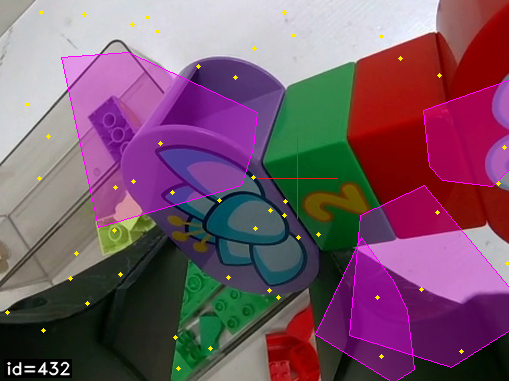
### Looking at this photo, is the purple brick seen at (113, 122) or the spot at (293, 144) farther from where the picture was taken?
the purple brick seen at (113, 122)

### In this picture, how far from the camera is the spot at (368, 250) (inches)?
12.9 in

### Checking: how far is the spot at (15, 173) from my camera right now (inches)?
16.7 in

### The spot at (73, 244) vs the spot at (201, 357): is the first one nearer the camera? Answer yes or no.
no

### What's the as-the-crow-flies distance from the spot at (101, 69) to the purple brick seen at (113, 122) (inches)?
2.4 in

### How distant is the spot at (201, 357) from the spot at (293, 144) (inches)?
11.8 in

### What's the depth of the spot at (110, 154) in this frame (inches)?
14.4 in

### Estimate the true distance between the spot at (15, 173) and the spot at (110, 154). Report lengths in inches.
5.2 in

